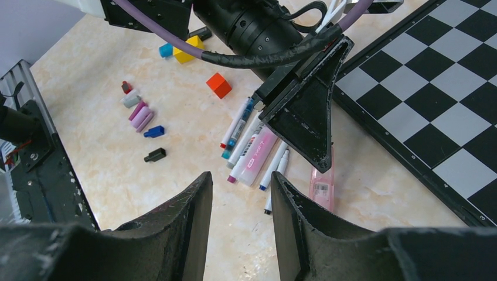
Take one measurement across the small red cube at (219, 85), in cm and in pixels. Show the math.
Real size ≈ 3.4 cm
Endpoints: (210, 77), (227, 93)
Size in pixels = sqrt((227 - 210)^2 + (93 - 77)^2) = 23 px
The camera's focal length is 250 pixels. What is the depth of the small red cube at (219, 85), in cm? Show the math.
Distance = focal length * real size / size in pixels = 250 * 3.4 / 23 = 37.0 cm
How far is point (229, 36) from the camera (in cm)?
23.5
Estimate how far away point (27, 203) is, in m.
0.45
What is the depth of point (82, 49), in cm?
61.1
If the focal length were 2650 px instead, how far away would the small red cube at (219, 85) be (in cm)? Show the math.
Distance = focal length * real size / size in pixels = 2650 * 3.4 / 23 = 391.7 cm
